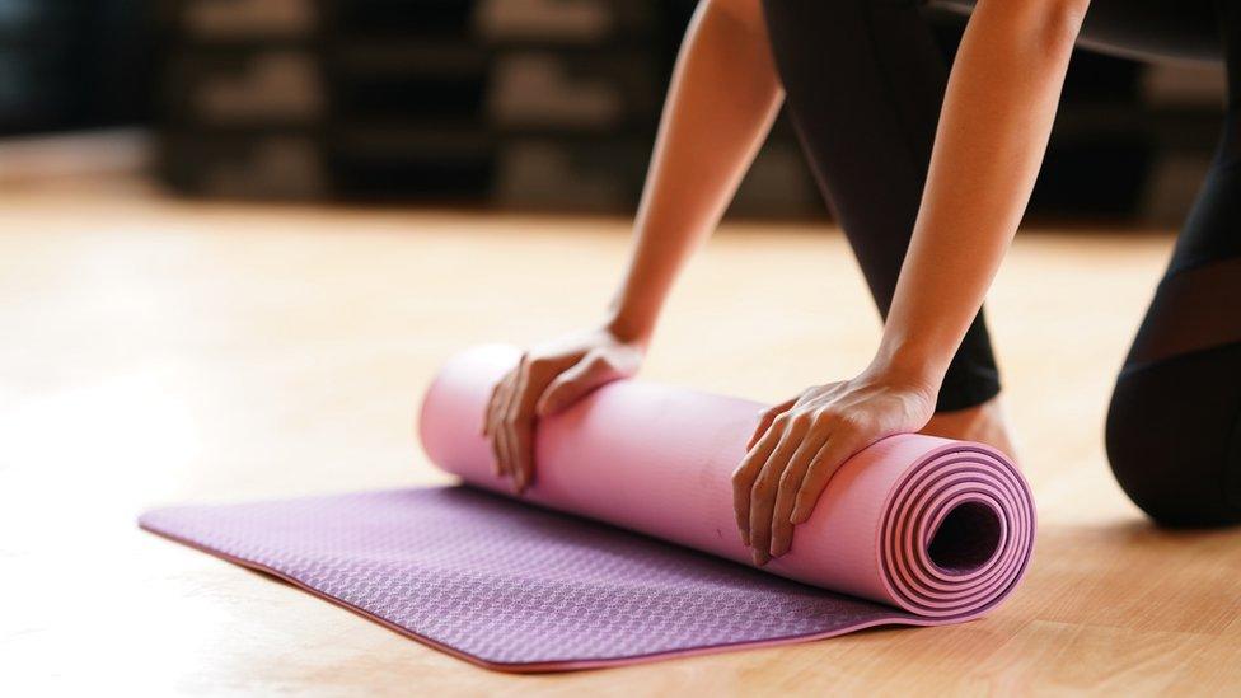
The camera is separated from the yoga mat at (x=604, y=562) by 1.95 m.
